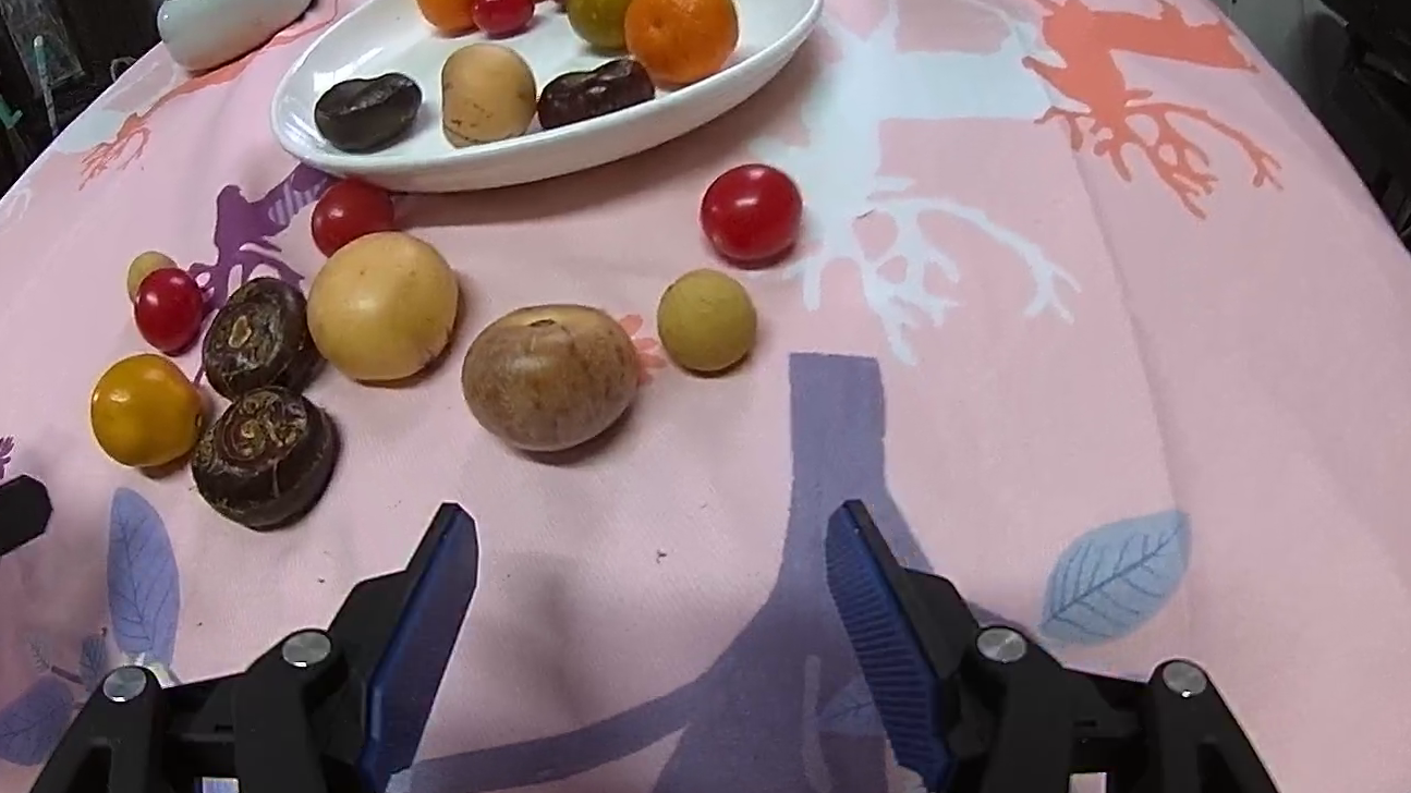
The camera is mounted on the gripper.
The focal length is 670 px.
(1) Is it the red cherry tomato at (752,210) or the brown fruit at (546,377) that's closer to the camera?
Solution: brown fruit
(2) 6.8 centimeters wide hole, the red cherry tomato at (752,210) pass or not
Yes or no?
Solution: Yes
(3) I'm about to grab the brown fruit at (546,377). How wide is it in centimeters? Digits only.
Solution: 4.2
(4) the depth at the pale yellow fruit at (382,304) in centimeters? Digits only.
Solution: 17.2
